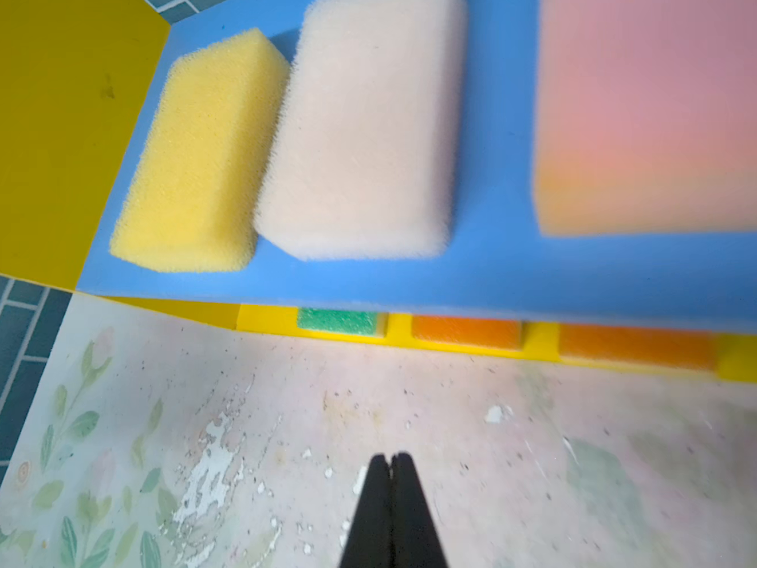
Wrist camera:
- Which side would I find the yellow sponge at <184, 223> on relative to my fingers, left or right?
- Left for the yellow sponge at <184, 223>.
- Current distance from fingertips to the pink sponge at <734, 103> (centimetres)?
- Roughly 11.3 centimetres.
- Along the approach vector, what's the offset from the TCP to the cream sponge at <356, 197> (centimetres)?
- Roughly 6.3 centimetres.
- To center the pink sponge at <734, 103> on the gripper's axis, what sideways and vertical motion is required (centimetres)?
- Move 7.8 centimetres right and 7.7 centimetres up.
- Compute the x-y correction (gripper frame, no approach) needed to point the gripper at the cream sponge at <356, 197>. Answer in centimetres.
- Move 0.8 centimetres left and 4.4 centimetres up.
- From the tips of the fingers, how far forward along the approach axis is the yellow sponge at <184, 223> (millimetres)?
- Estimated 96 millimetres.
